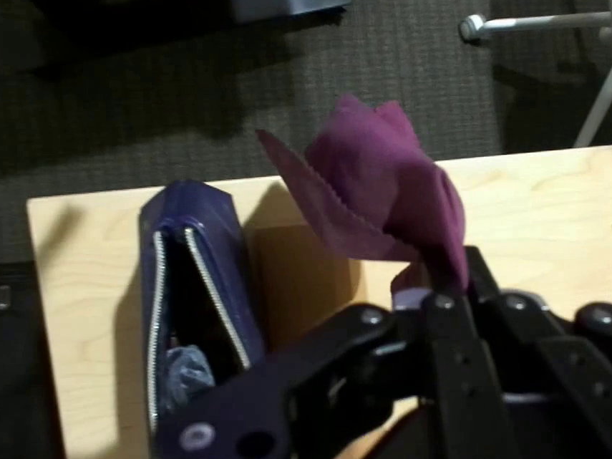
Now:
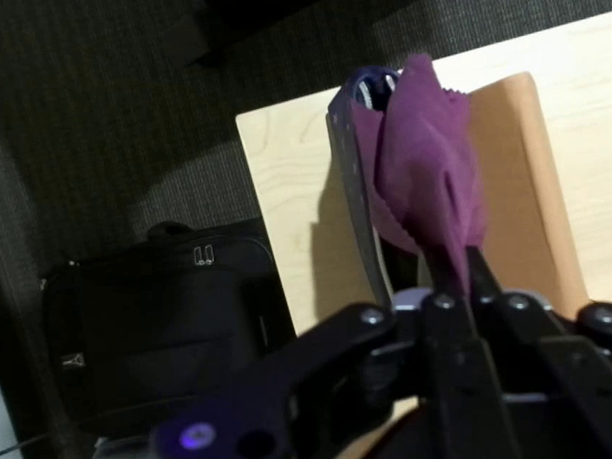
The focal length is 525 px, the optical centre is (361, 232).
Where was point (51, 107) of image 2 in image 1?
out of view
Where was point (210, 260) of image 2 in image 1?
[5, 304]
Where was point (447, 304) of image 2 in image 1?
on the gripper
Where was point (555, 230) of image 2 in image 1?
hidden
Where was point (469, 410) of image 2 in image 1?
on the gripper
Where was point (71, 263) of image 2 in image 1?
out of view
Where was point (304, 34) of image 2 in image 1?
[162, 68]
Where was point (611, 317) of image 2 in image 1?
on the gripper
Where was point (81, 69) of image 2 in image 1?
out of view
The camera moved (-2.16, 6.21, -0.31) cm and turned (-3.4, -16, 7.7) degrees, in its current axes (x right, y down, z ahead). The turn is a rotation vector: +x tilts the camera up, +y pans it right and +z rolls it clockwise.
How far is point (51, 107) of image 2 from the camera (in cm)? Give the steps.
Match in image 1: out of view, so can't triangulate
Depth ≈ 113.0 cm
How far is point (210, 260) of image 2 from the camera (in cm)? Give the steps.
Match in image 1: (5, 304)
Lens distortion: small
Corrected for the turn = (5, 304) rotated by (3.4, 16, -7.7) degrees = (199, 297)
Disparity in y = 297 − 260 = 37 px
Pixels from centre = 297 − 232 = 65 px
Depth = (focal length × move down − pixels from centre × move ahead) ÷ disparity = (525 × 6.21 − 65 × (-0.31)) ÷ 37 = (3260.25 − (-20.15)) ÷ 37 = 3280.4 ÷ 37 = 88.7 cm
